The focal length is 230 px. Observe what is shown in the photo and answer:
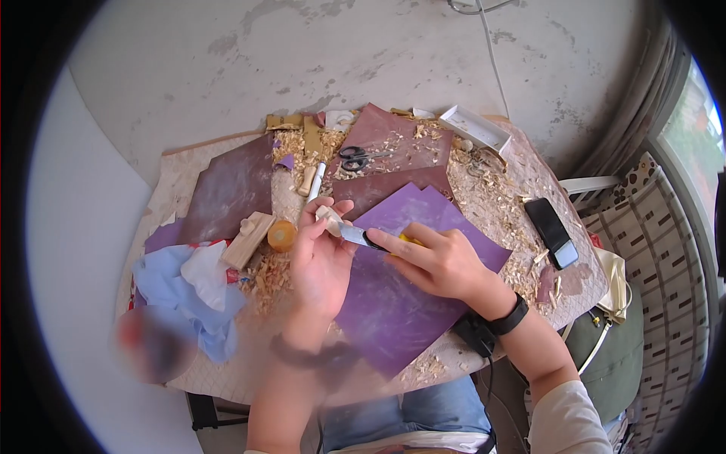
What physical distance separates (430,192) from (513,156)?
27.8cm

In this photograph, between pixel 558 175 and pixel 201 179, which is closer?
pixel 201 179

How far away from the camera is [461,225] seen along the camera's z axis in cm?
39.2

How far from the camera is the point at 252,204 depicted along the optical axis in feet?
1.330

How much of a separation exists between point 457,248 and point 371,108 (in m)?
0.437

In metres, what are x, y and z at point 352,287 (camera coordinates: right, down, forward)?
(-0.040, 0.093, 0.339)

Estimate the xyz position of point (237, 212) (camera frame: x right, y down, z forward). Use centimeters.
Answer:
(-28.0, -2.6, 39.7)

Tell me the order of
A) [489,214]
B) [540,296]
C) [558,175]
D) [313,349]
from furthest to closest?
[558,175] > [489,214] > [540,296] > [313,349]

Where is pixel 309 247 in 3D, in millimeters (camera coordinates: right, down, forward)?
(-72, 23, 232)

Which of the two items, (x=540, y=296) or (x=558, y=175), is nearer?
(x=540, y=296)

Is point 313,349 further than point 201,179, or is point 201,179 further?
point 201,179

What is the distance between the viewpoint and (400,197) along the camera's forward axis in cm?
41.5

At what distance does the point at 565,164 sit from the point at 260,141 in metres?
1.338

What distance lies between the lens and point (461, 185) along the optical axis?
0.448 meters

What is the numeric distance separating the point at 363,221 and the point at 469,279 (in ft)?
0.671

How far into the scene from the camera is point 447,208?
0.406m

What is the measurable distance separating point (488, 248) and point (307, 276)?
0.902ft

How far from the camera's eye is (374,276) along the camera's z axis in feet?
1.147

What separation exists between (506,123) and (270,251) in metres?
0.650

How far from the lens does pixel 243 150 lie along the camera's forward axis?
477 millimetres

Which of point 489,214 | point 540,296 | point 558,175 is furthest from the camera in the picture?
point 558,175

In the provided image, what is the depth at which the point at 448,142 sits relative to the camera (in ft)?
1.645

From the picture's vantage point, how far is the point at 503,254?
1.104ft
